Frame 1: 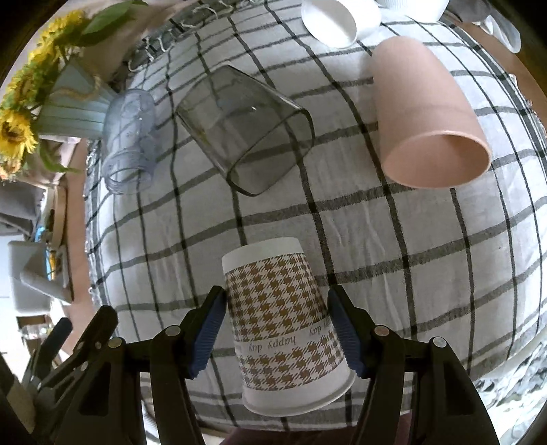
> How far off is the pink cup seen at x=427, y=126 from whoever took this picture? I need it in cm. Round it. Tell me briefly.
It's about 7 centimeters away.
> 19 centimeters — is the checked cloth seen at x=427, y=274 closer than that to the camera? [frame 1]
yes
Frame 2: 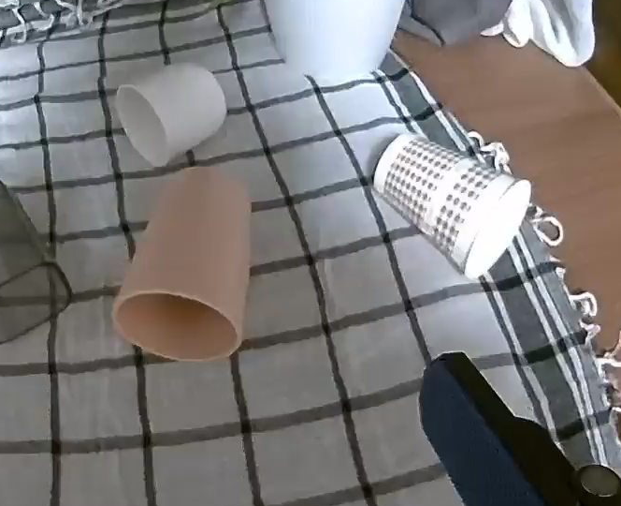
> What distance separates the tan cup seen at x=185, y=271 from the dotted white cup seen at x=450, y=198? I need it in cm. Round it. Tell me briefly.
17 centimeters
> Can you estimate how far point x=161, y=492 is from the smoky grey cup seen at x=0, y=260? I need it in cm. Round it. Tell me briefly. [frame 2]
I get 17 centimeters.
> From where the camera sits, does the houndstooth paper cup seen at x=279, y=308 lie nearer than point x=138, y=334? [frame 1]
yes
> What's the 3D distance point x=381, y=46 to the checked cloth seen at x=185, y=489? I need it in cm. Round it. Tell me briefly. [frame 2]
Roughly 39 centimeters in a straight line.
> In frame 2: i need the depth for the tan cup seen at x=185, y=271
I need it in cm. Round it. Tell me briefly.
The depth is 30 centimeters.
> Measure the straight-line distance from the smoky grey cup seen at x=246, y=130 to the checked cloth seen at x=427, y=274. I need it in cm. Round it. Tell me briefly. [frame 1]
I'd say 15 centimeters.
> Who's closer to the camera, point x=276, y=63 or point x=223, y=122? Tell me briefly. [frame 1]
That would be point x=223, y=122.
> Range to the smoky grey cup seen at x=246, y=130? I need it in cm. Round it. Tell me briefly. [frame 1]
I'd estimate 11 centimeters.
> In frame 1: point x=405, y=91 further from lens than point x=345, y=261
no
